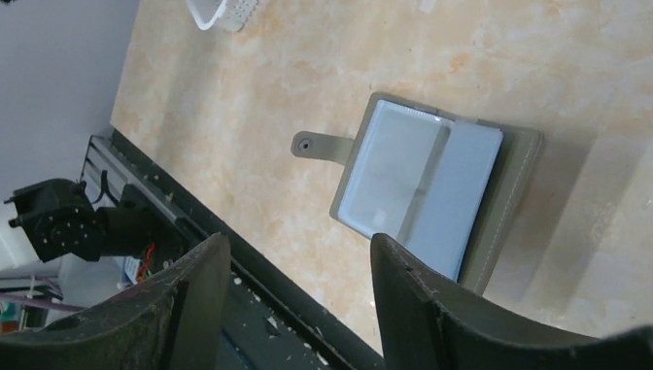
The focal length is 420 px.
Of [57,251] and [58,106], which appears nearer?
[57,251]

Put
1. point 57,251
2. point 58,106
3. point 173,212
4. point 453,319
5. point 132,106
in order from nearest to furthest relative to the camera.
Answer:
point 453,319 < point 57,251 < point 173,212 < point 132,106 < point 58,106

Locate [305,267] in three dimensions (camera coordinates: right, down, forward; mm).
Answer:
(-18, 70, 359)

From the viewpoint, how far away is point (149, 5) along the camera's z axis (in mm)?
633

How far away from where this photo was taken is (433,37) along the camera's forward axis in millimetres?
297

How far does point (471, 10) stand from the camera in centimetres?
28.0

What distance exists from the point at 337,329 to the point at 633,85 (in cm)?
25.0

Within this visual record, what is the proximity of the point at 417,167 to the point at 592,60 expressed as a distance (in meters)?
0.113

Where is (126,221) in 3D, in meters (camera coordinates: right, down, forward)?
(-0.244, 0.045, 0.503)

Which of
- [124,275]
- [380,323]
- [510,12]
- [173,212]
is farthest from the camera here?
[124,275]

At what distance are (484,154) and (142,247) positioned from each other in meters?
0.443

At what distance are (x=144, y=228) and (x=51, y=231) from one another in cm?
10.8

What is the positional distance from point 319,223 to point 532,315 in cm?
17.2

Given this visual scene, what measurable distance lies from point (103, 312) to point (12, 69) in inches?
28.86

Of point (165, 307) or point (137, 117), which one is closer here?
point (165, 307)

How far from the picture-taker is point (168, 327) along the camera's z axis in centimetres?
7.9

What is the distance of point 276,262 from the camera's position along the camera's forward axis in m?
0.384

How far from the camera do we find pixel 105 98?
2.398 ft

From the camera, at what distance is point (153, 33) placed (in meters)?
0.612

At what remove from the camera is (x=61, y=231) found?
0.434 m

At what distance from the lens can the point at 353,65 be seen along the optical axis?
0.344 meters

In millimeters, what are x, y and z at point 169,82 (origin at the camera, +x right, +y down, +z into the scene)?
(-214, -140, 562)
